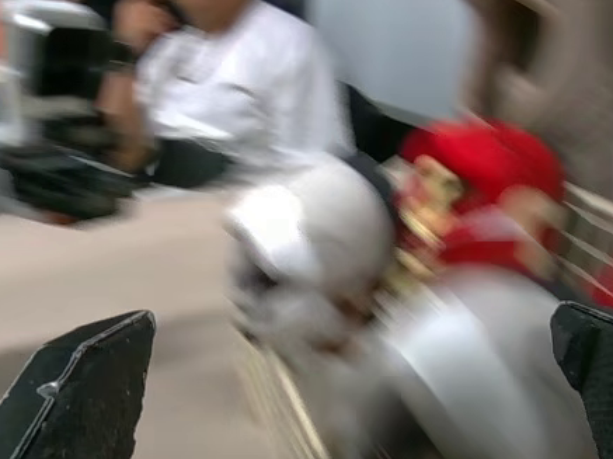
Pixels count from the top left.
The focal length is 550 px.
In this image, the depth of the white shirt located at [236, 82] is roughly 1008mm.
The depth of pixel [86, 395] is 72mm.
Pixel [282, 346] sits 239mm from the camera.
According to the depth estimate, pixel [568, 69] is 240mm from the camera.
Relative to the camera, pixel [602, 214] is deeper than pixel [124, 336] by 134mm.
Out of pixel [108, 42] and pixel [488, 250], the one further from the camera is pixel [108, 42].
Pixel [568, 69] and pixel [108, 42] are 227mm apart.
